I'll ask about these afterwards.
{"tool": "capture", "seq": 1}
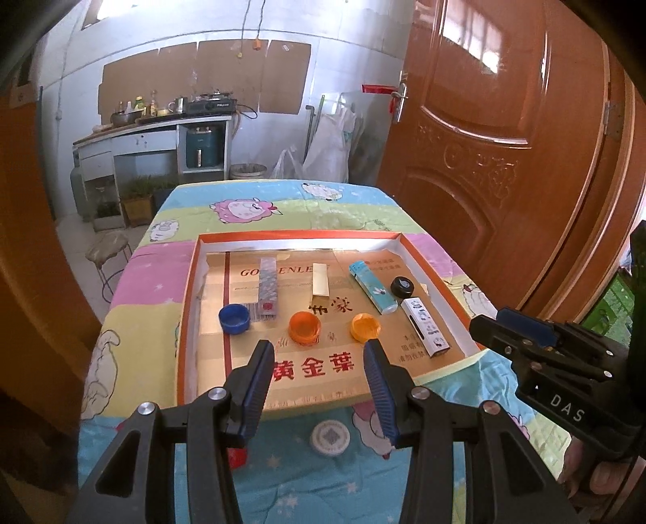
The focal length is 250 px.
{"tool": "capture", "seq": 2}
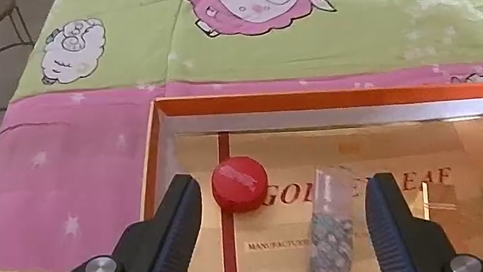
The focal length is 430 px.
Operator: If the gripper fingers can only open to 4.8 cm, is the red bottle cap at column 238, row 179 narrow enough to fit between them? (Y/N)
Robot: Y
